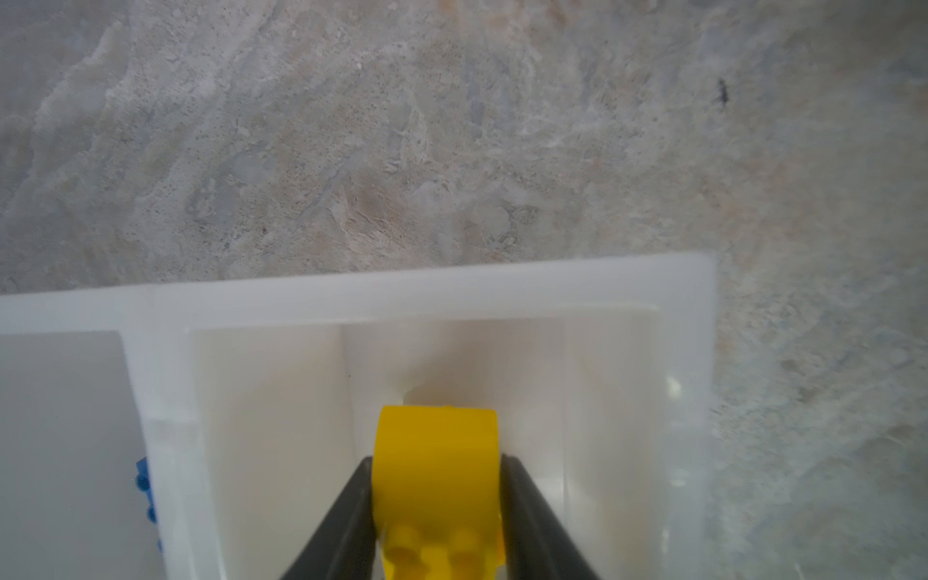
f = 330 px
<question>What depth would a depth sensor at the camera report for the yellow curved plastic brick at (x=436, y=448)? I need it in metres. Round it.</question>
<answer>Depth: 0.08 m.</answer>
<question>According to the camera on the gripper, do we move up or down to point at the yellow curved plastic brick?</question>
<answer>Up, in the camera frame.</answer>
